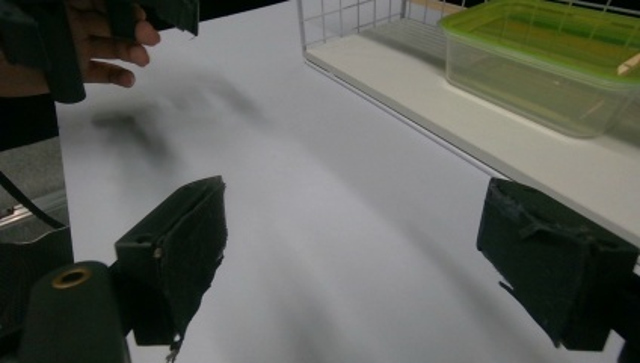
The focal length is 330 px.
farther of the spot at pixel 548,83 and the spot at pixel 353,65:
The spot at pixel 353,65
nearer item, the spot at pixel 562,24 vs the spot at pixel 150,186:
The spot at pixel 150,186
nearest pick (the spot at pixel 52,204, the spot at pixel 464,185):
The spot at pixel 464,185
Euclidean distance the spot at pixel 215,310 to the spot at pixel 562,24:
0.350 m
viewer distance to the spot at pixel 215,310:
0.167 m
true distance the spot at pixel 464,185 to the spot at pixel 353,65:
0.175 m
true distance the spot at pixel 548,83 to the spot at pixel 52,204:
1.590 m
